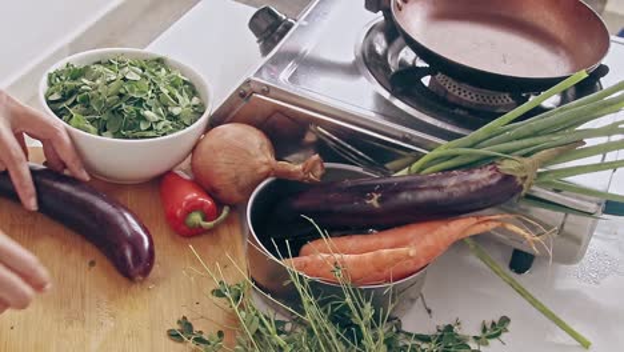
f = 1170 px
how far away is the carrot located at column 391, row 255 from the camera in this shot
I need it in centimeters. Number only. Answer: 97.6
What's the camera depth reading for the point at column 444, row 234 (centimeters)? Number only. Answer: 98.6
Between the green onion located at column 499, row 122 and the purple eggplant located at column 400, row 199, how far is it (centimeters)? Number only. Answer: 10.9
